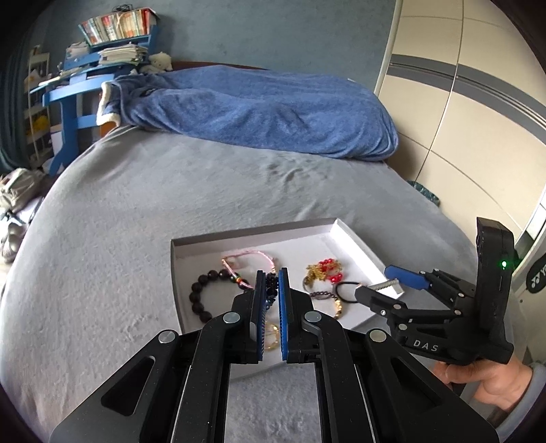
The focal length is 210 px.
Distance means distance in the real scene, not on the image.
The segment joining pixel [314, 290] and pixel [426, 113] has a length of 162 cm.
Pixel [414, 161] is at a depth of 127 cm.
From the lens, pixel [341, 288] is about 29 cm away.
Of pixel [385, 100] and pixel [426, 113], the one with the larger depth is pixel [385, 100].
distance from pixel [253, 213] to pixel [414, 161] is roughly 148 cm
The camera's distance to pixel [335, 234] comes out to 38 cm.
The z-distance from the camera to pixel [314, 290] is 28 cm.
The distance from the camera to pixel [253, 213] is 40 cm.
